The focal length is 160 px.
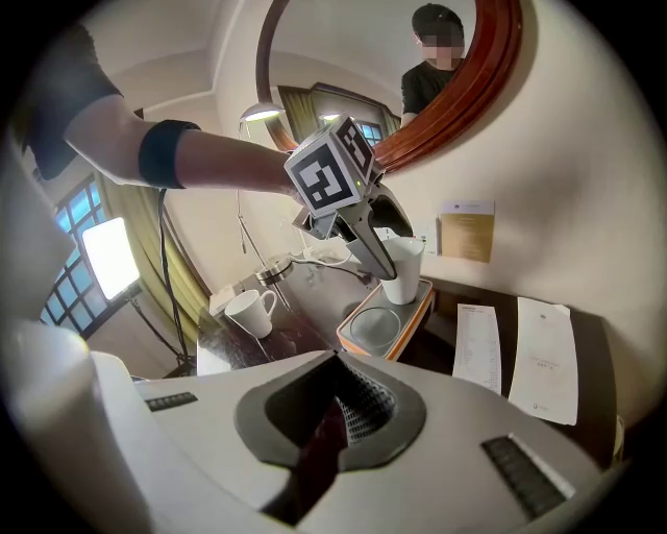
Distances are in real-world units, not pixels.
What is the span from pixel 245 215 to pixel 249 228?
0.374 ft

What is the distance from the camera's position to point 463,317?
0.223 metres

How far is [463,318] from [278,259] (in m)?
0.688

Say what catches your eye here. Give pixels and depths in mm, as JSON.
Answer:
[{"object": "handled mug", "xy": [249, 312], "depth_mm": 290}, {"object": "round dish", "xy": [375, 325], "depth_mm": 234}]

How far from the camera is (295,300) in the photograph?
43.2cm

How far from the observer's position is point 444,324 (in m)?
0.228

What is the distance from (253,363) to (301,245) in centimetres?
57.4

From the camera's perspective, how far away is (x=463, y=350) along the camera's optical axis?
0.178 m

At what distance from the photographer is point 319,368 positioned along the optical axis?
3.34 inches

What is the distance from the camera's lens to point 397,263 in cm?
20.4

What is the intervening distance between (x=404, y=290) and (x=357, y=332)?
0.099 meters

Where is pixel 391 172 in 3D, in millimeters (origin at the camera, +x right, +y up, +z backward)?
(115, 200, -283)

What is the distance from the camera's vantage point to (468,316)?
0.219 metres

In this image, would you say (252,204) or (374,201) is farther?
(252,204)

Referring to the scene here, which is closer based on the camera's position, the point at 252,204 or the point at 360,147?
the point at 360,147

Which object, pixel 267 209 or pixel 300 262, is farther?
pixel 267 209

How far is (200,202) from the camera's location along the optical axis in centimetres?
88.1

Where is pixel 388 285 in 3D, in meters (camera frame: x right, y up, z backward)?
(0.084, -0.025, -0.243)
